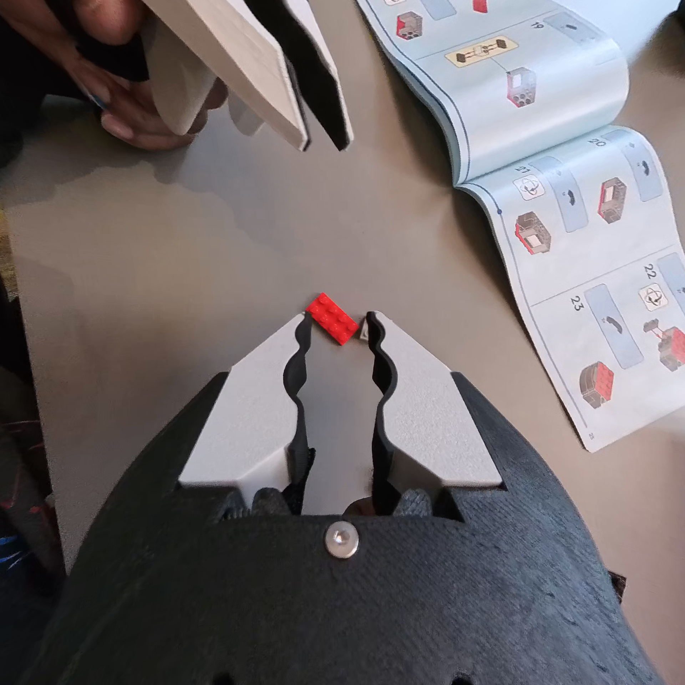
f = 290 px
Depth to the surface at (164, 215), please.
Approx. 18.5 centimeters

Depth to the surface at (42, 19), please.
Approx. 12.9 centimeters

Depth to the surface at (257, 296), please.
Approx. 18.1 centimeters

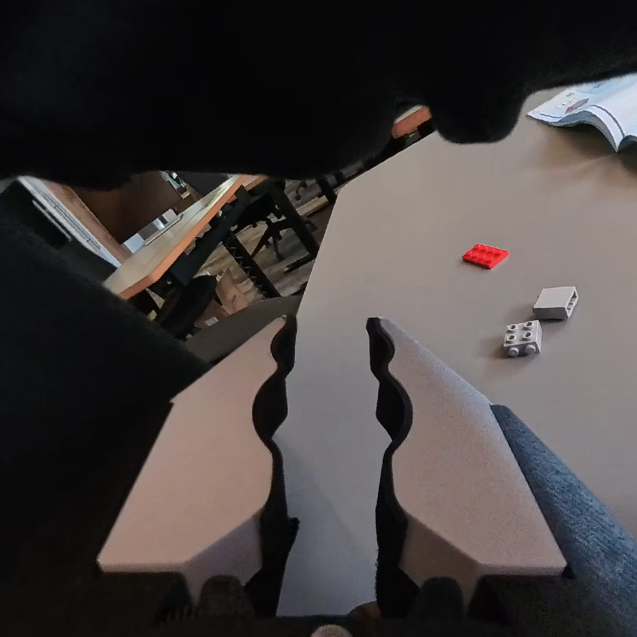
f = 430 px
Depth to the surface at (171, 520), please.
Approx. 6.7 centimeters

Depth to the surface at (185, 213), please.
Approx. 254.2 centimeters

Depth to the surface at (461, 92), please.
Approx. 6.9 centimeters

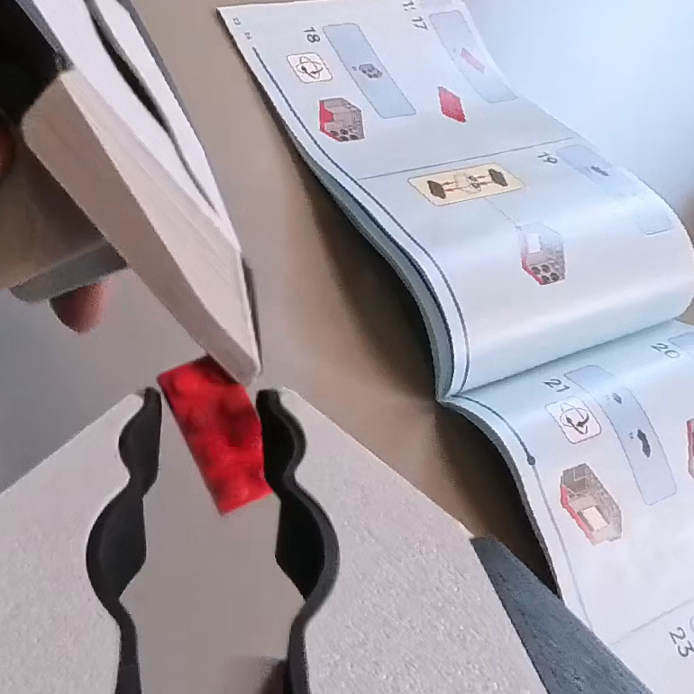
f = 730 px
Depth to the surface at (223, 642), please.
Approx. 18.8 centimeters

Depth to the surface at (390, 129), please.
Approx. 32.1 centimeters

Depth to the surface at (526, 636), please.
Approx. 8.3 centimeters

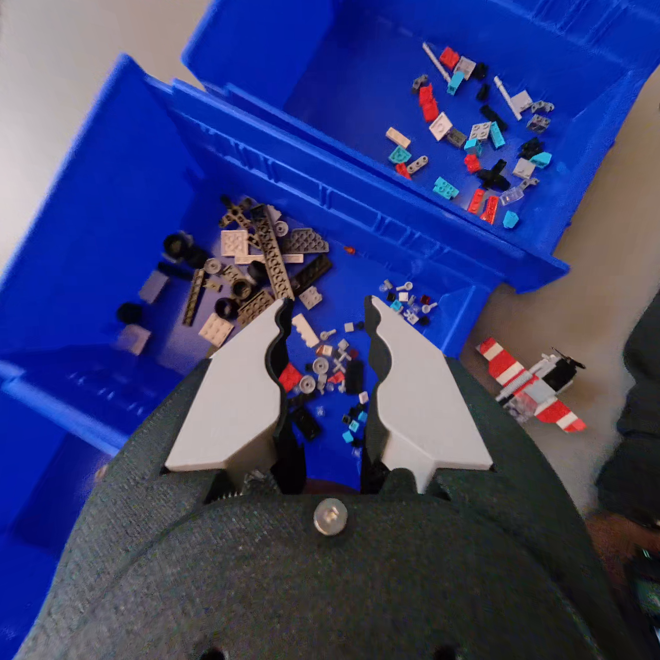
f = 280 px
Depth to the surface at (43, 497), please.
Approx. 26.6 centimeters

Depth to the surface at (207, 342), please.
Approx. 26.7 centimeters

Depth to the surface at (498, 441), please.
Approx. 6.7 centimeters

